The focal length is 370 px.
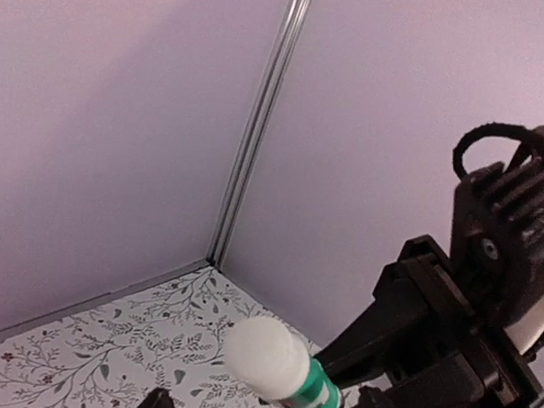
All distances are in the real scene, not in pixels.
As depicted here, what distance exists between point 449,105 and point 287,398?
0.62 meters

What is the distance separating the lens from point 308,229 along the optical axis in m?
0.76

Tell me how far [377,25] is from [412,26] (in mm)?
67

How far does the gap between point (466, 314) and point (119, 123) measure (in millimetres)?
524

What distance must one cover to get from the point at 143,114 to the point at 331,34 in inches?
15.41

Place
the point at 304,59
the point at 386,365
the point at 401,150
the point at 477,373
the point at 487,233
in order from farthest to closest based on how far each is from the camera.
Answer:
the point at 304,59
the point at 401,150
the point at 386,365
the point at 477,373
the point at 487,233

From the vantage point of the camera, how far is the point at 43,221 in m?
0.48

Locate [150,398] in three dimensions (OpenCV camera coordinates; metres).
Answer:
(-0.030, 0.049, 0.082)

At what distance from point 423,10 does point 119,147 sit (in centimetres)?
57.2

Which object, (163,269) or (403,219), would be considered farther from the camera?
(163,269)

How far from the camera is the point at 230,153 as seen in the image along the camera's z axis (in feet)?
2.59

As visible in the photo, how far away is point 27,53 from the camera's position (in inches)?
14.05

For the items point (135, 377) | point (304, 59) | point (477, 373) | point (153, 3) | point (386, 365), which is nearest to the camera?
point (477, 373)

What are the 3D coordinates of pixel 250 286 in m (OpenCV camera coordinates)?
(-0.050, 0.194, 0.862)

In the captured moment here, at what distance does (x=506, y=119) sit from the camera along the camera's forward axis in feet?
1.73

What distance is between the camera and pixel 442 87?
1.906 feet

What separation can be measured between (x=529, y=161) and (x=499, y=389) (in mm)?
93

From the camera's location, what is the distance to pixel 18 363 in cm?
42.7

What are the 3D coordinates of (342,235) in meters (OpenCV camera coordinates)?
(0.138, 0.061, 0.720)

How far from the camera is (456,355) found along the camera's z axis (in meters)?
0.12

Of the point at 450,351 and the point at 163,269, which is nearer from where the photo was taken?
the point at 450,351

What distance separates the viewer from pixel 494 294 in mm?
102

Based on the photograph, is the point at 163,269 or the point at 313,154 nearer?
the point at 313,154
